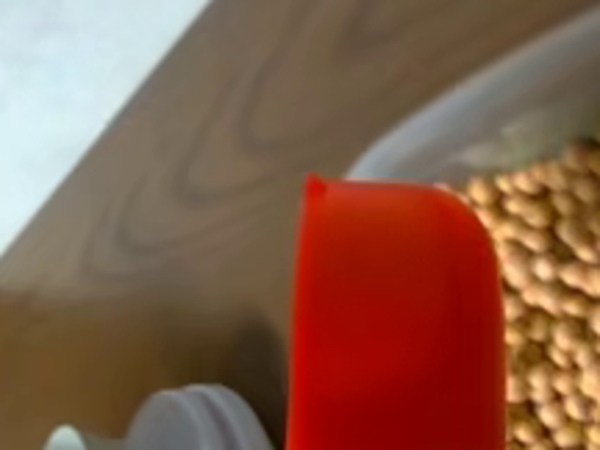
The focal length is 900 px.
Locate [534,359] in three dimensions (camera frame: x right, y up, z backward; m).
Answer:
(0.052, -0.030, -0.203)

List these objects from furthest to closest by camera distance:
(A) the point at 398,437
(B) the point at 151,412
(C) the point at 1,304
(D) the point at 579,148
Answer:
1. (C) the point at 1,304
2. (B) the point at 151,412
3. (D) the point at 579,148
4. (A) the point at 398,437

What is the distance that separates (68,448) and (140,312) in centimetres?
17.5

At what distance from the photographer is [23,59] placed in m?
0.62

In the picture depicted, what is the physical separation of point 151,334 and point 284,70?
0.683ft

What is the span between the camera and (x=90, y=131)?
29.19 inches

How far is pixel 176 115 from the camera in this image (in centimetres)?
58.4

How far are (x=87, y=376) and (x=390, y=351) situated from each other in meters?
0.60

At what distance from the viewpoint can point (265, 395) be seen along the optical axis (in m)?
0.42

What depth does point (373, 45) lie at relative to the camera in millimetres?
382

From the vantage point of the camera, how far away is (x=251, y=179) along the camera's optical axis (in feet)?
1.54

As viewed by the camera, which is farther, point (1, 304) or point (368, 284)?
point (1, 304)

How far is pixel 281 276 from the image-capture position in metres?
0.43

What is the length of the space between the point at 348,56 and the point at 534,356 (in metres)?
0.22

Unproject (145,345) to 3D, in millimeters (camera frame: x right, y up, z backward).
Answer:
(-100, -79, -581)

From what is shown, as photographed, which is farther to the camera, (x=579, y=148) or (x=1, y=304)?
(x=1, y=304)

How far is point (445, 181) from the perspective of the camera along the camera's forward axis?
22.7 centimetres

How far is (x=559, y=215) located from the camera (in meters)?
0.20

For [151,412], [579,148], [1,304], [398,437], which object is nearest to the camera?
[398,437]

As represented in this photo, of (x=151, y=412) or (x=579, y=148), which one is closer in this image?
(x=579, y=148)

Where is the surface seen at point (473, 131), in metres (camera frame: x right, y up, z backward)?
(0.039, 0.021, -0.209)

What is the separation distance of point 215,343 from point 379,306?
369 millimetres

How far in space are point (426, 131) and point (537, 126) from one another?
0.03m
